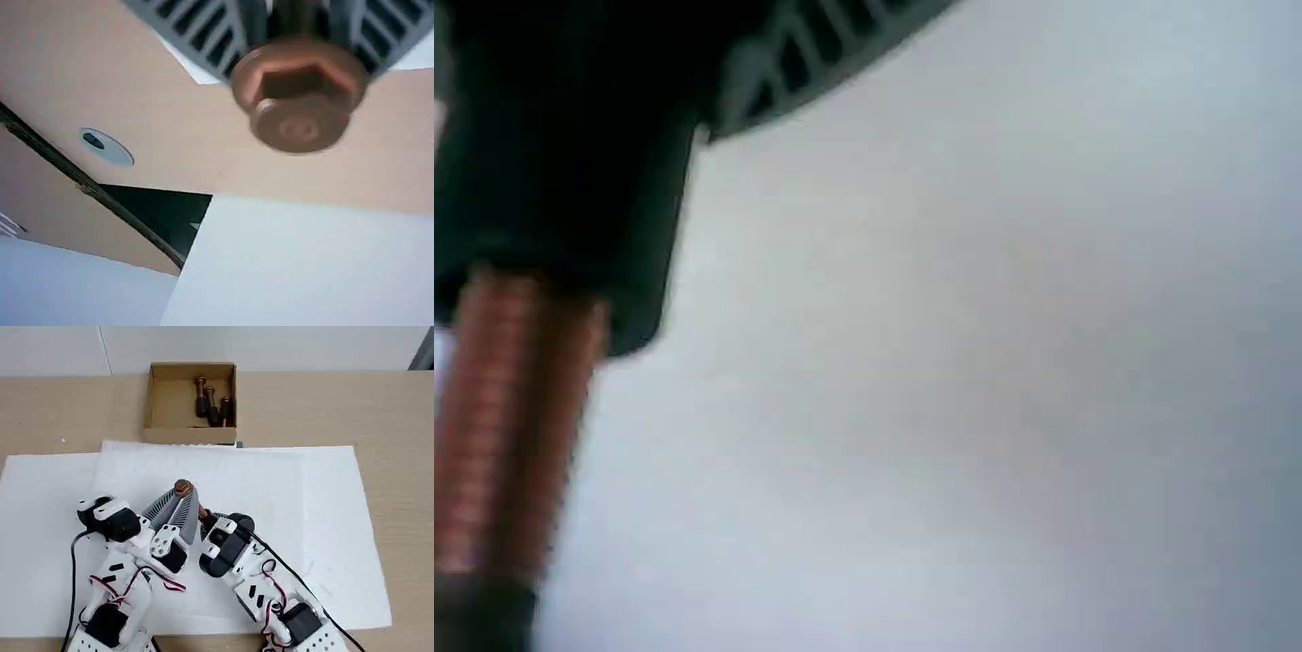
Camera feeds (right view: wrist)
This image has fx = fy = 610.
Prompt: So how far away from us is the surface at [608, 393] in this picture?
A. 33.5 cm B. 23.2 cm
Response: B.

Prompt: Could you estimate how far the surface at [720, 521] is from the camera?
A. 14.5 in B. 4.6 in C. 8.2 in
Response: C.

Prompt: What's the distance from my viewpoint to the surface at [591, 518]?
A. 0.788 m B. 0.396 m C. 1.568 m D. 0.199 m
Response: D.

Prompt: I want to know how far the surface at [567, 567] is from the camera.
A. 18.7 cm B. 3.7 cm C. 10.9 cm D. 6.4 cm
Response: A.

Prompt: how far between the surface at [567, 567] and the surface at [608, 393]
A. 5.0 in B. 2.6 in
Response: B.

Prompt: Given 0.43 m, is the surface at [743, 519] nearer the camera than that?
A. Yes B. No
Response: A.

